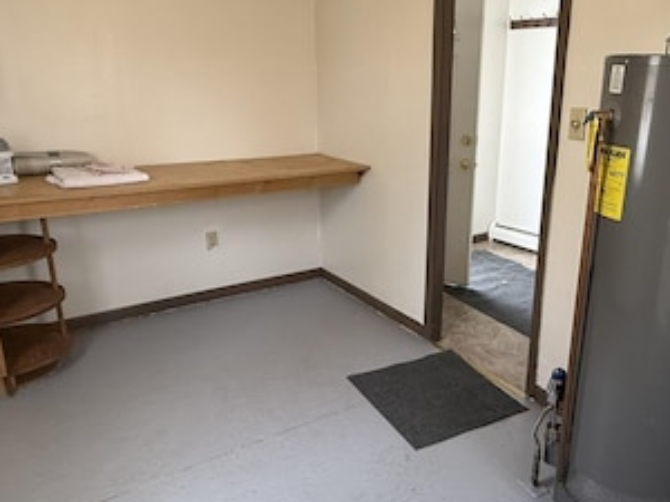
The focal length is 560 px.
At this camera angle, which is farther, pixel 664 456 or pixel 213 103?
pixel 213 103

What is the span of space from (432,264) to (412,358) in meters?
0.51

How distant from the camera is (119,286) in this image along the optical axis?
350 cm

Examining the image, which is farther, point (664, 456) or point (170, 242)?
point (170, 242)

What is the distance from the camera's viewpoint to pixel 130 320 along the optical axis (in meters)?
3.54

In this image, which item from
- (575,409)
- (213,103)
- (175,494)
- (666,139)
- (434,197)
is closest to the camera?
(666,139)

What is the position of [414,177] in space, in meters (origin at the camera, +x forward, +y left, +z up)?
(2.99, -0.46, 0.40)

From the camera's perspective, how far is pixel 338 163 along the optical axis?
3485 millimetres

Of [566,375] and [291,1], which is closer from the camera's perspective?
[566,375]

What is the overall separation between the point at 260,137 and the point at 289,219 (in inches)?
23.1

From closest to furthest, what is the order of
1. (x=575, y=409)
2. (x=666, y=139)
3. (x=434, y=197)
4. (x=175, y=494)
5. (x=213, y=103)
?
(x=666, y=139)
(x=575, y=409)
(x=175, y=494)
(x=434, y=197)
(x=213, y=103)

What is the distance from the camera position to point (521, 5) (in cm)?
437

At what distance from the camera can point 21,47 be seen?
2.99 m

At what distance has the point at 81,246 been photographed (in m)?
3.36

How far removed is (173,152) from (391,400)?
1.96 meters

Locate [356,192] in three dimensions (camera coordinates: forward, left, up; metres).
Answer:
(3.57, -0.17, 0.37)

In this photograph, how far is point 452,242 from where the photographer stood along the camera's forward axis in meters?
3.82

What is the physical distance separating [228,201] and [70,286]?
99 cm

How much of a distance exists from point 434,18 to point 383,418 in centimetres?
189

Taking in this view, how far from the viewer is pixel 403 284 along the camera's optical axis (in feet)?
10.7

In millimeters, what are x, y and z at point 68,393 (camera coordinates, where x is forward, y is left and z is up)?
(2766, 1167, -650)

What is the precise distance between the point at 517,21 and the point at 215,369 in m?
3.57

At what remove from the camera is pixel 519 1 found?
4.38m
